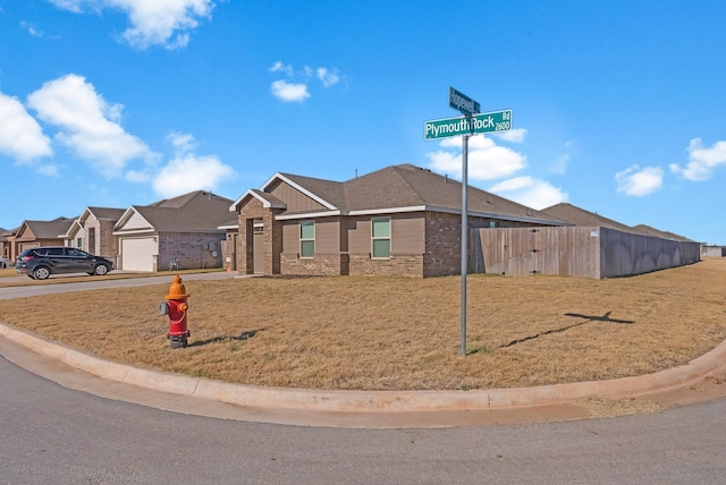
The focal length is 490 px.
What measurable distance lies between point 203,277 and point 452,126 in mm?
19119

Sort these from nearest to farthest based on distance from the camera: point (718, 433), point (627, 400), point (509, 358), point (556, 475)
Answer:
1. point (556, 475)
2. point (718, 433)
3. point (627, 400)
4. point (509, 358)

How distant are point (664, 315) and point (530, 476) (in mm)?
8935

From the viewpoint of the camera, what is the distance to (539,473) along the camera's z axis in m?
3.69

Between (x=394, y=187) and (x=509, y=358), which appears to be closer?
(x=509, y=358)

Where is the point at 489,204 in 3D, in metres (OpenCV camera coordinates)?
(6.32, -1.90, 24.42)

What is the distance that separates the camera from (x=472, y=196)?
24234 mm

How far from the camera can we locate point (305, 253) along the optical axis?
71.8 ft

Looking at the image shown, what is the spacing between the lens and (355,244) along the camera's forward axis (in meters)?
20.5

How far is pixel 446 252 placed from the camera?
19656 mm

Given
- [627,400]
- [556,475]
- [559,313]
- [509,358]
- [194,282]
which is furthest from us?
[194,282]

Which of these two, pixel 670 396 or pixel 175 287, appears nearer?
pixel 670 396

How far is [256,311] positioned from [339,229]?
9.49 metres

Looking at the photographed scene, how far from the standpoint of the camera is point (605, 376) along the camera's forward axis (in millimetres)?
5965

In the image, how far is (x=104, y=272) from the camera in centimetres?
2677

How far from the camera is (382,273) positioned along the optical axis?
1953 centimetres

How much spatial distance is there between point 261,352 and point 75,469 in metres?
3.44

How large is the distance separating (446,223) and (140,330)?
13184 mm

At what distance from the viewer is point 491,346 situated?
293 inches

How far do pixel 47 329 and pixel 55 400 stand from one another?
4777 millimetres

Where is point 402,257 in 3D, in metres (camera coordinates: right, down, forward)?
(1.53, 0.60, 19.06)

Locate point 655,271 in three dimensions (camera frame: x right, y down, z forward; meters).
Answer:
(16.56, 1.64, 27.70)

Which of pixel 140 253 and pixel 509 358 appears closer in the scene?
pixel 509 358
